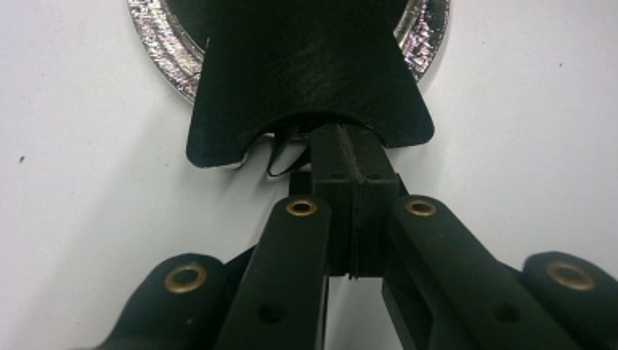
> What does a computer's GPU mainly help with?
Graphics and parallel calculations
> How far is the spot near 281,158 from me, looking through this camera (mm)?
106
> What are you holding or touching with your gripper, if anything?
Possibly the flared black piece; contact is unclear
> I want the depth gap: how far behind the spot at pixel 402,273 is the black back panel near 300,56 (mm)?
35
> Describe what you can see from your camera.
A black gripper with jointed links and brass-coloured rivets reaches up from the bottom of the view over a plain white surface. Just beyond its closed jaws is a flat black piece with a flared, notched end, lying over a round object with a shiny silver rim. A small dark speck is visible on the white surface at the left.
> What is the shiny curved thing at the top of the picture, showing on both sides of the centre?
It is the textured silver rim of a round object.
